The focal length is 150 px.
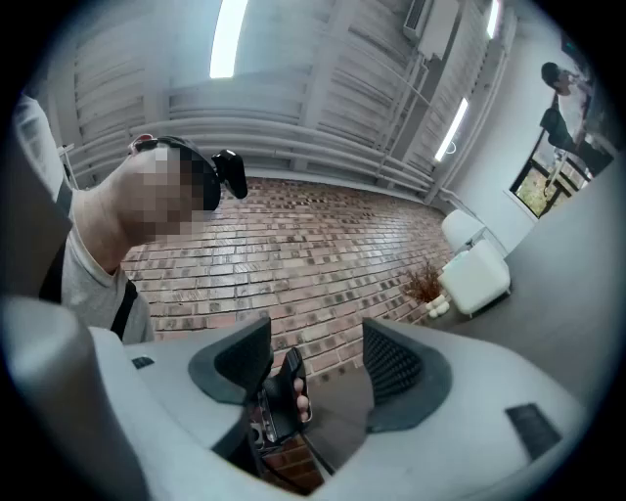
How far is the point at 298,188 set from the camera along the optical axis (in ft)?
4.402

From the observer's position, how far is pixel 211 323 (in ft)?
1.440

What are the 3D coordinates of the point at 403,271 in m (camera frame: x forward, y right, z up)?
(0.922, 0.617, -0.161)

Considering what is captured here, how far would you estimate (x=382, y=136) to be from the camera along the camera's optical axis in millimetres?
1886

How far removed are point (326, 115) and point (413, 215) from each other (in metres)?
1.775

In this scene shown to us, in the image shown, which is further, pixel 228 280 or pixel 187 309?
pixel 228 280

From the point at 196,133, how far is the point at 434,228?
10.850 feet

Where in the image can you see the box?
(476, 273)

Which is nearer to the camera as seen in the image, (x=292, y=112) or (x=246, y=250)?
(x=246, y=250)

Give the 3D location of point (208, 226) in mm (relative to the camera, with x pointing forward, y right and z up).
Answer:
(730, -595, 123)

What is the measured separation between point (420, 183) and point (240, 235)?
3198mm

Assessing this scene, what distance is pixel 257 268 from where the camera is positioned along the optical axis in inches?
25.63

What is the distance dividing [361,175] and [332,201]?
59.13 inches

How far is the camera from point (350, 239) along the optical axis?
1003mm

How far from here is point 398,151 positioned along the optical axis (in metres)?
1.979

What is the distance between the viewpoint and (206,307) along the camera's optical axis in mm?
468

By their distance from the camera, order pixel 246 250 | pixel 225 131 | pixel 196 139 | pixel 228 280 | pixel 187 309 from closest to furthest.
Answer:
1. pixel 187 309
2. pixel 228 280
3. pixel 246 250
4. pixel 196 139
5. pixel 225 131

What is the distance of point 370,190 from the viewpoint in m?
1.961
